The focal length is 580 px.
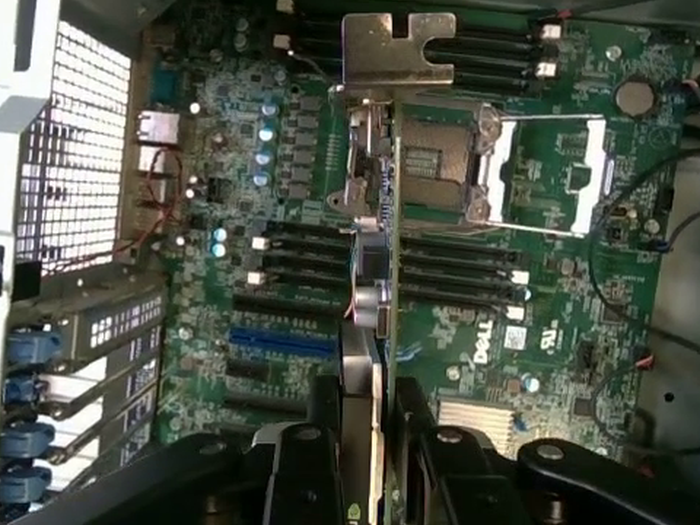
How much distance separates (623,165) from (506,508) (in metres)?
0.29

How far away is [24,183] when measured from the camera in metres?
0.20

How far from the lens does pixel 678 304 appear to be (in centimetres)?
34.5

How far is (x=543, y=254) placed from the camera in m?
0.34

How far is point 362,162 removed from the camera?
331 millimetres

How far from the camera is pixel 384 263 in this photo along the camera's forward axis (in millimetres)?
154

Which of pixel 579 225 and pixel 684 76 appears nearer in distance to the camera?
pixel 579 225

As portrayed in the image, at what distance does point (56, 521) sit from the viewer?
80mm

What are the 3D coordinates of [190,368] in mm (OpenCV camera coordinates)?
(-100, 66, 356)

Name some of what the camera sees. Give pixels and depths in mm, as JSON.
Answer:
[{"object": "gpu", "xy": [376, 306], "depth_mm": 154}, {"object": "processor socket", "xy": [541, 168], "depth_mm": 330}]

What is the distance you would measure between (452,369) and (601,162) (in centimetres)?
14.2

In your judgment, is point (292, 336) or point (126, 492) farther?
point (292, 336)

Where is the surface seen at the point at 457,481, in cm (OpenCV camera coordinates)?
(1.7, 3.5, 9.4)

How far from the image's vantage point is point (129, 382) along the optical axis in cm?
31.0

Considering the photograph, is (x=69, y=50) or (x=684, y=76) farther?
(x=684, y=76)

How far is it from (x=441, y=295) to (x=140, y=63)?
214 millimetres

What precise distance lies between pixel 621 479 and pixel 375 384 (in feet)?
0.20

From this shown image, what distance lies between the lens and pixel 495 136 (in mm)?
322
